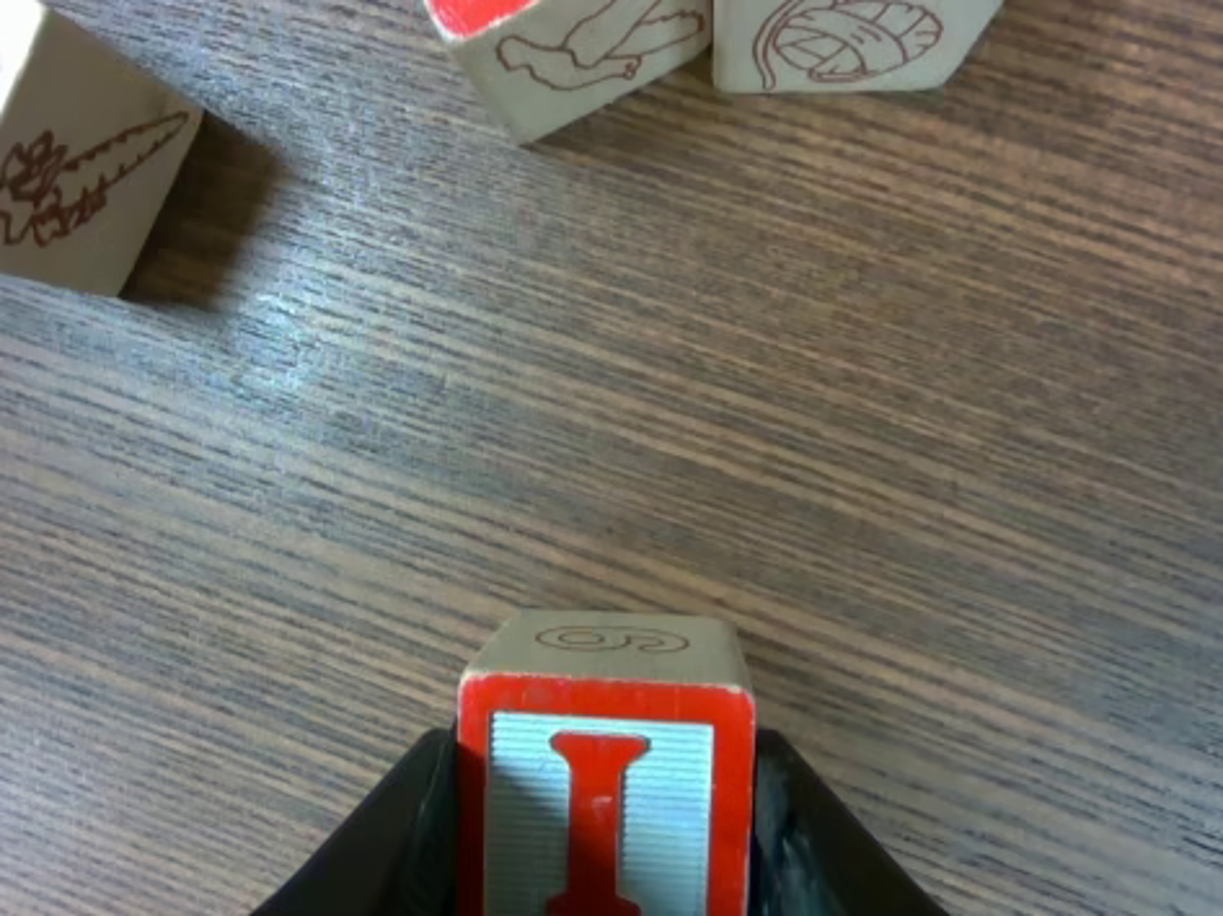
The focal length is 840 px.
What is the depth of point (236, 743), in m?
0.121
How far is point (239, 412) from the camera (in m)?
0.119
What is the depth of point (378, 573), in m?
0.117
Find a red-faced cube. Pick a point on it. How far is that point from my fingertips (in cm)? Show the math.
Where the fingertips would meet: pixel (602, 771), depth ≈ 9.5 cm
Red-faced cube: pixel (603, 697), depth ≈ 8.3 cm
Ahead = object depth - fingertip depth = 8.3 - 9.5 = -1.2 cm
Right of the fingertips ≈ 0.0 cm
Down from the fingertips ≈ -1.2 cm
Total distance = √(ahead² + right² + down²) = √((-1.2)² + 0.0² + (-1.2)²) = 1.7 cm
